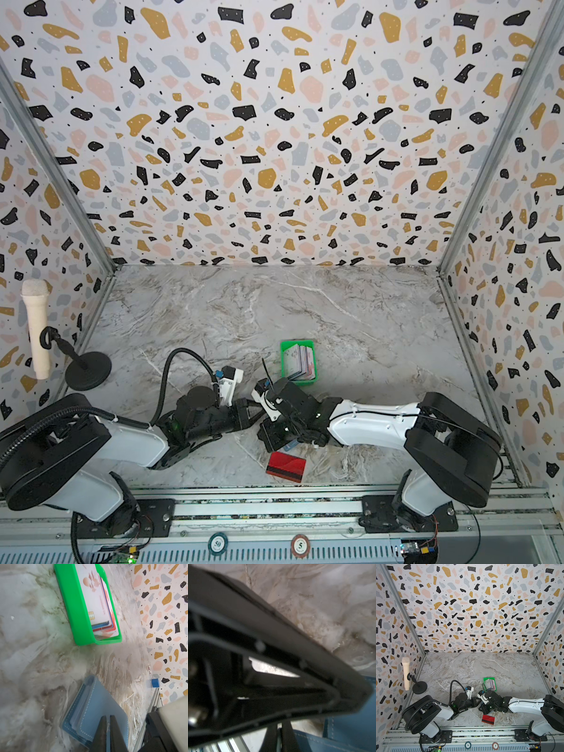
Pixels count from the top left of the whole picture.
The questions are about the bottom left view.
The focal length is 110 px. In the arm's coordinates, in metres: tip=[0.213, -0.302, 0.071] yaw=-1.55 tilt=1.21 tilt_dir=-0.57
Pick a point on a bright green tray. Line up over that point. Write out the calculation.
Bright green tray: at (73, 612)
Spot straight below the gripper: (71, 719)
Error right in the image ≈ -0.030 m
Error up in the image ≈ 0.120 m
Image right, in the arm's axes = (cos(yaw), sin(yaw)) = (cos(-1.55), sin(-1.55)) = (0.021, -1.000)
Image up, in the arm's axes = (-sin(yaw), cos(yaw)) = (1.000, 0.021)
Move = error right · image right + error up · image up = -0.030 · (0.021, -1.000) + 0.120 · (1.000, 0.021) = (0.119, 0.033) m
New position = tip + move = (0.213, -0.302) + (0.119, 0.033) = (0.332, -0.269) m
Distance to move = √(0.119² + 0.033²) = 0.123 m
Lined up before the move (within 0.02 m)? 0.123 ≥ 0.02, so no
